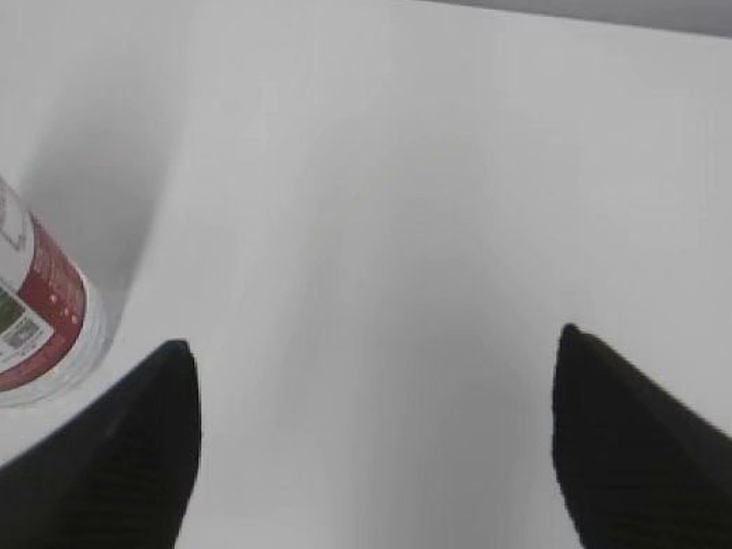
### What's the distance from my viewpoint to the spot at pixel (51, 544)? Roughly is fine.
Estimated at 7 centimeters.

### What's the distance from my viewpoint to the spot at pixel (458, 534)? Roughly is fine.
Estimated at 28 centimeters.

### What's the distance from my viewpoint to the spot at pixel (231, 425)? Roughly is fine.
Estimated at 29 centimeters.

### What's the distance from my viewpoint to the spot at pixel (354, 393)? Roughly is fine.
Estimated at 30 centimeters.

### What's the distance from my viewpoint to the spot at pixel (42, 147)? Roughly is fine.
Estimated at 34 centimeters.

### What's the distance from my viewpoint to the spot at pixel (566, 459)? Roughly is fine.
Estimated at 12 centimeters.

